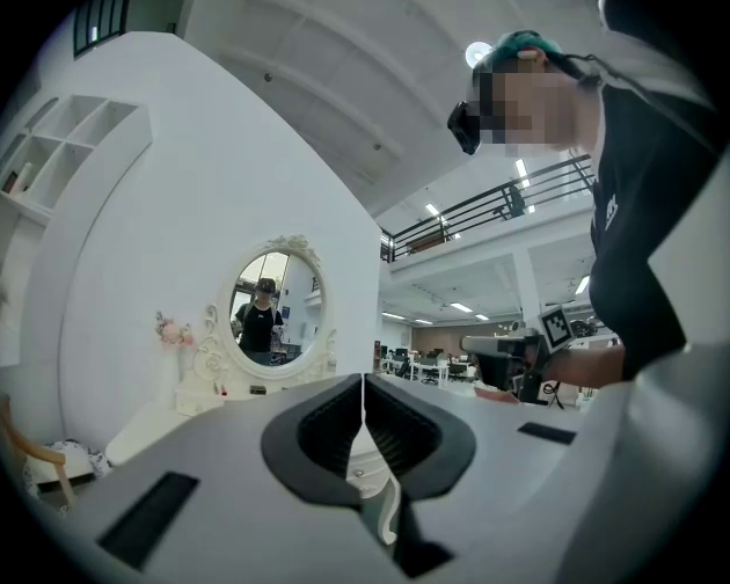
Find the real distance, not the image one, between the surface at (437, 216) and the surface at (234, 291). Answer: Approx. 380.6 cm
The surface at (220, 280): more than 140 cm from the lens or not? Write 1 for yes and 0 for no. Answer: 0
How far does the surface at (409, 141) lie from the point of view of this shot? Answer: Approx. 338.3 cm
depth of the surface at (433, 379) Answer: Approx. 557.4 cm
